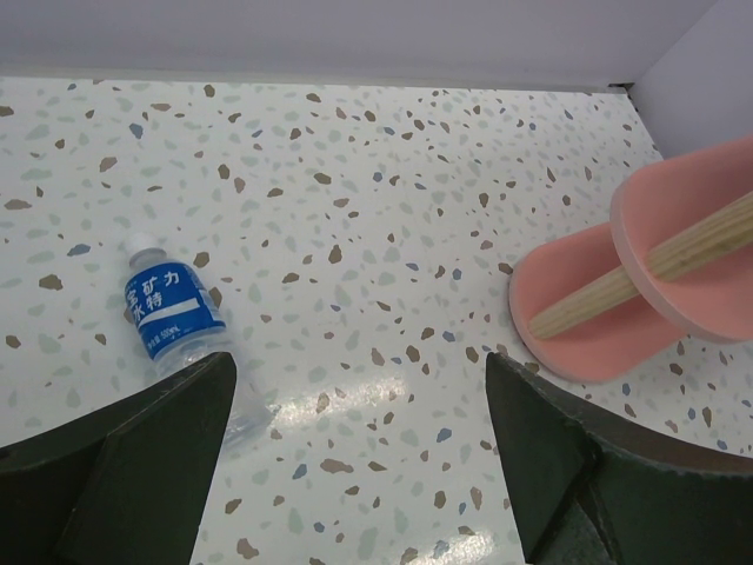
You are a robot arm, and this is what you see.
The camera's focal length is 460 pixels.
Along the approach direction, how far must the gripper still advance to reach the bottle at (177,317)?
0.151 m.
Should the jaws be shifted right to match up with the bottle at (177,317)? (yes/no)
No.
